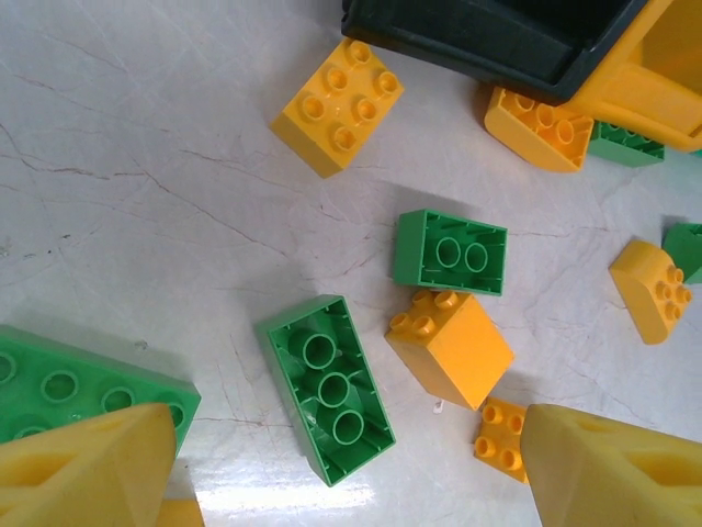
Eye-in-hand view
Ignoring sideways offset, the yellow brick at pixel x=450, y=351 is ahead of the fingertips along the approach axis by 7.1 cm.
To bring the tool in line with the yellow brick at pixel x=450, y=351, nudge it right.
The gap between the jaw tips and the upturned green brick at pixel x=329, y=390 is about 7.4 cm.
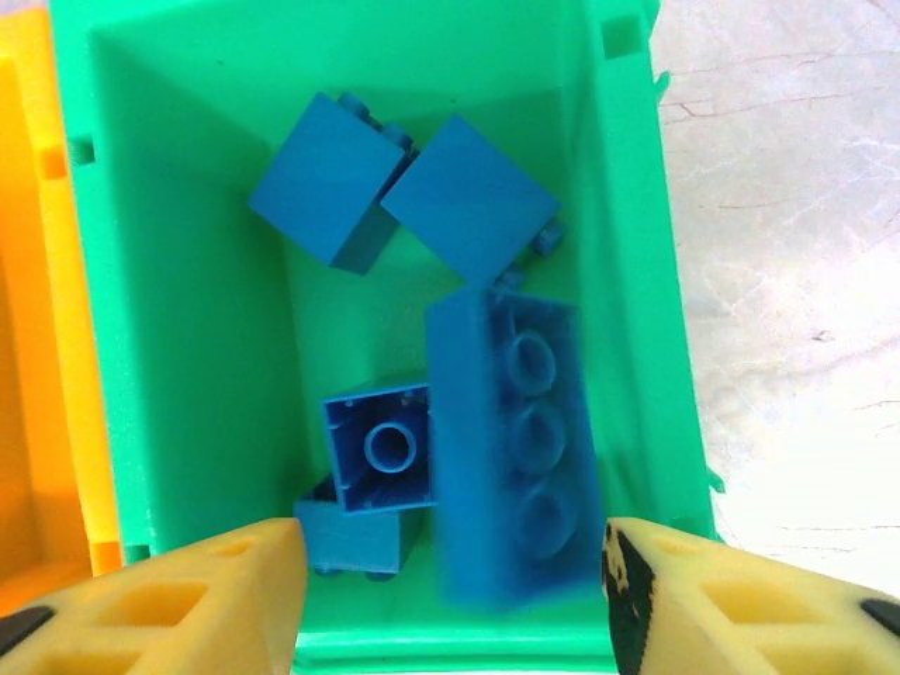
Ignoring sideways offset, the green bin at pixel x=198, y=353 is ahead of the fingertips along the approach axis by 5.3 cm.
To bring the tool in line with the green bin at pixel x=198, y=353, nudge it left.
